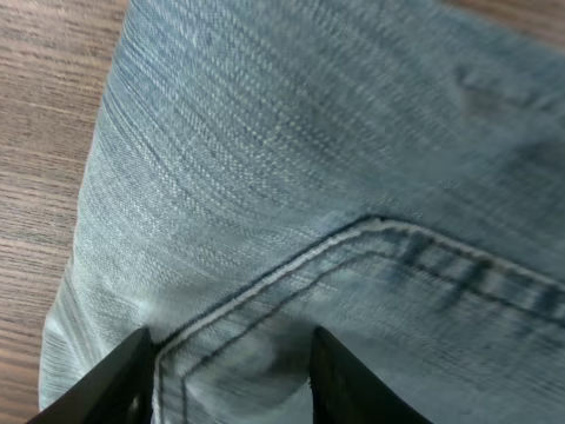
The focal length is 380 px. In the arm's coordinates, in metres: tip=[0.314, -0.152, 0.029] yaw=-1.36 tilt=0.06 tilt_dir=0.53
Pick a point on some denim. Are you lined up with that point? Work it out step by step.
Denim: pixel (347, 180)
Spot straight below the gripper: (234, 283)
Gap right in the image ≈ 0.033 m
Gap up in the image ≈ 0.033 m
Image right, in the arm's axes = (cos(yaw), sin(yaw)) = (cos(-1.36), sin(-1.36)) = (0.209, -0.978)
Image up, in the arm's axes = (-sin(yaw), cos(yaw)) = (0.978, 0.209)
Move = gap right * image right + gap up * image up = 0.033 * (0.209, -0.978) + 0.033 * (0.978, 0.209) = (0.039, -0.025) m
New position = tip + move = (0.314, -0.152) + (0.039, -0.025) = (0.353, -0.177) m
Length of the move = sqrt(0.039^2 + (-0.025)^2) = 0.046 m
Lined up (within 0.02 m)? 0.046 >= 0.02, so no
